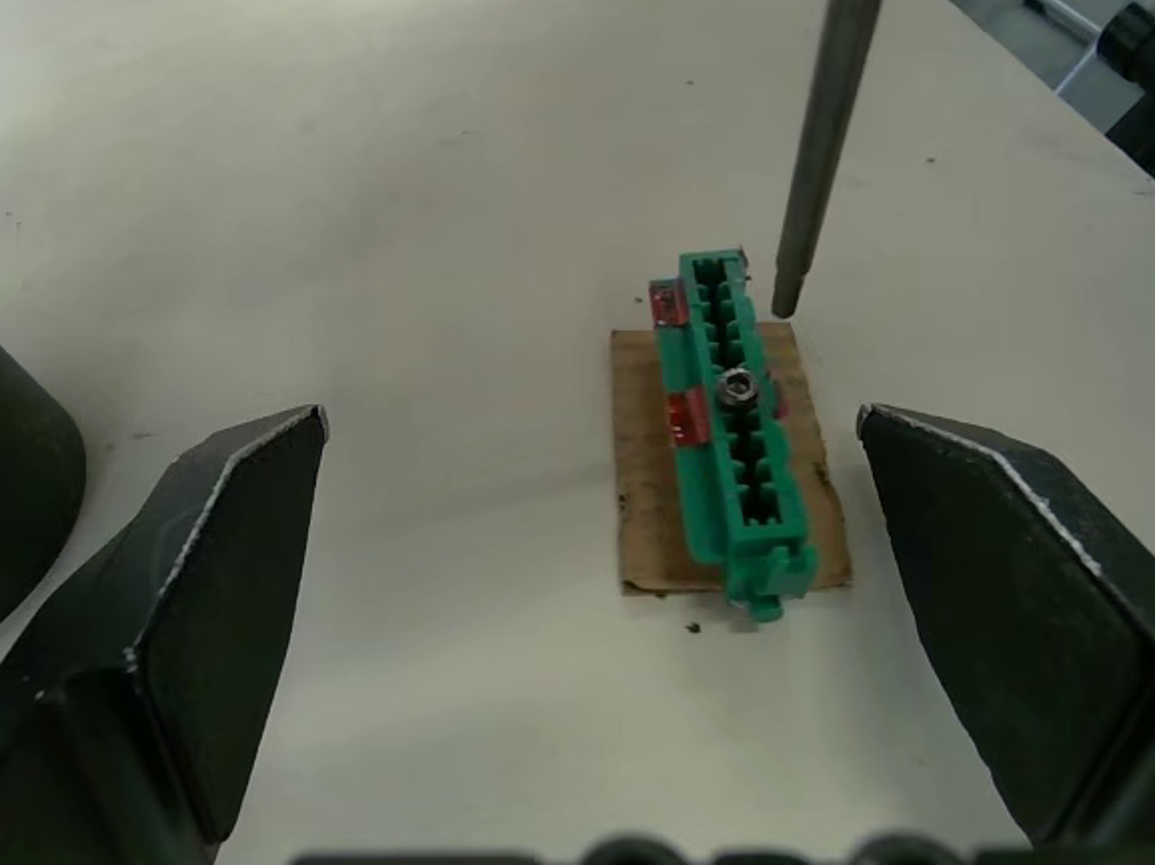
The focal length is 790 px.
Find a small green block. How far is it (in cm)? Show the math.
Location: (741, 431)
Opposite edges: (676, 449), (783, 424)
Apparent size = √((783 − 676)² + (449 − 424)²) = 110 px
Real size ≈ 1.3 cm
Distance from the camera = focal length × real size ÷ apparent size = 790 × 1.3 ÷ 110 = 9.3 cm
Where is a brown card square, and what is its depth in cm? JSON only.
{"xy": [647, 503], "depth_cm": 9.8}
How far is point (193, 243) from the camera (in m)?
0.137
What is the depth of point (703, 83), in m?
0.150
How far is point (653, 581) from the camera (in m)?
0.092
